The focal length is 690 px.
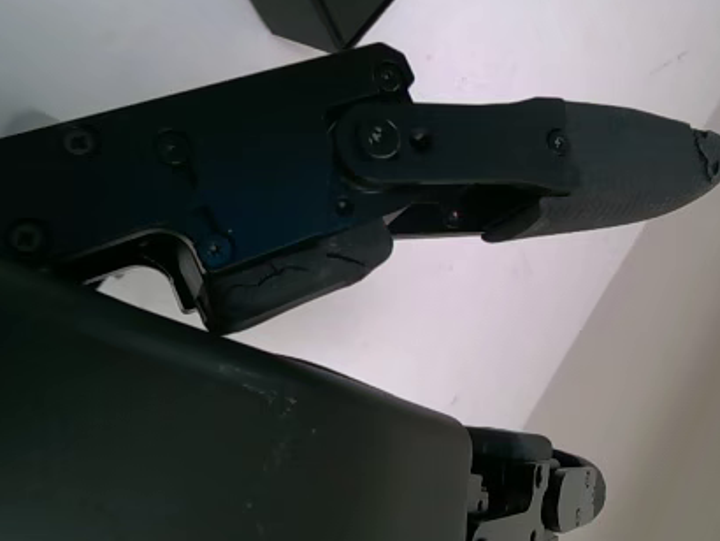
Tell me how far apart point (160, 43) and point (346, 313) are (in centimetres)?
18.0

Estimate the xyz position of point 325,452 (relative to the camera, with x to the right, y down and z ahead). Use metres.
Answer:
(-0.003, 0.019, 0.073)

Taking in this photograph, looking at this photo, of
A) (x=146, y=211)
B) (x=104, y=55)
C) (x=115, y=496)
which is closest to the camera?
(x=115, y=496)

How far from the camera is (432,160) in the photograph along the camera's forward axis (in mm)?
91

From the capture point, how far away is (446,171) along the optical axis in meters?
0.091

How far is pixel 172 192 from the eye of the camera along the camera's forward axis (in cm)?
8.1

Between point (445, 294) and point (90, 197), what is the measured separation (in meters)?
0.369

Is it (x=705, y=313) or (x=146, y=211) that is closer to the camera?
(x=146, y=211)

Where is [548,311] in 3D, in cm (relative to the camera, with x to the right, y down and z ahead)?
(16.4, 3.6, 59.0)

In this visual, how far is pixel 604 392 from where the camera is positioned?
66.0 centimetres

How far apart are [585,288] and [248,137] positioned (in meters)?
0.604

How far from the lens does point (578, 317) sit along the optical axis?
65.7 centimetres

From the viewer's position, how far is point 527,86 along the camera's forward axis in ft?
1.343

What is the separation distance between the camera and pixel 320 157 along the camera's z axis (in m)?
0.089

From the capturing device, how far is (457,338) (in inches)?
18.67

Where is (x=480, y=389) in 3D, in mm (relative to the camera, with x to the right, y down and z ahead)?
(95, 93, 539)

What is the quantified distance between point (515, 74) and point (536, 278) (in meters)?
0.197

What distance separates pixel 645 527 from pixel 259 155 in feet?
2.038

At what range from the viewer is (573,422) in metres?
0.660

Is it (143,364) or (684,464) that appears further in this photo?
(684,464)

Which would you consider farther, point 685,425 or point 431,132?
point 685,425

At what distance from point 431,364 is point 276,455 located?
1.305ft

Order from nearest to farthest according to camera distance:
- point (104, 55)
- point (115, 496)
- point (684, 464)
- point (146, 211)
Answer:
point (115, 496)
point (146, 211)
point (104, 55)
point (684, 464)
